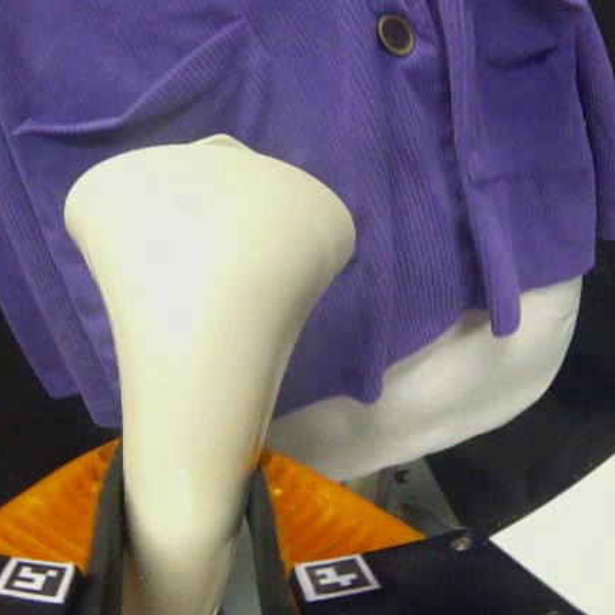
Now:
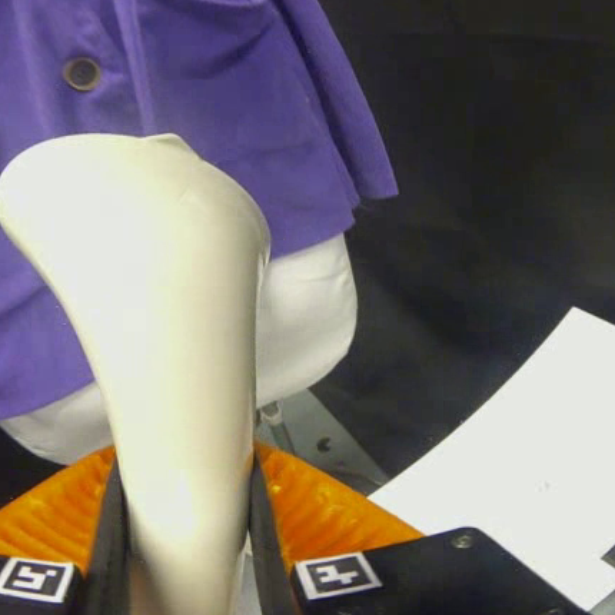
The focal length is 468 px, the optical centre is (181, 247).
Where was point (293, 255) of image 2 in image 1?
[541, 290]
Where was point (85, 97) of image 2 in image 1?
[396, 63]
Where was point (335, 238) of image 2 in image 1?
[577, 277]
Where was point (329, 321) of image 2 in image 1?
[544, 364]
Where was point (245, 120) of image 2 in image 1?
[538, 132]
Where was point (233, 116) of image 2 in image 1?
[530, 124]
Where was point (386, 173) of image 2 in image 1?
out of view
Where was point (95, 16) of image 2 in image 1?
out of view
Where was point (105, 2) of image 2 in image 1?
out of view
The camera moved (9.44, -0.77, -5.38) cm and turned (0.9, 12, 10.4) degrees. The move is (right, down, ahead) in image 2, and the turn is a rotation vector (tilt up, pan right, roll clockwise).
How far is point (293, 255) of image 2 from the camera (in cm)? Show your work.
In image 1: (541, 290)
Lens distortion: too large to triangulate
Depth by eye ~ 31.7 cm
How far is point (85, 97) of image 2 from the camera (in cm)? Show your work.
In image 1: (396, 63)
Lens distortion: too large to triangulate
Depth by eye ~ 25.6 cm
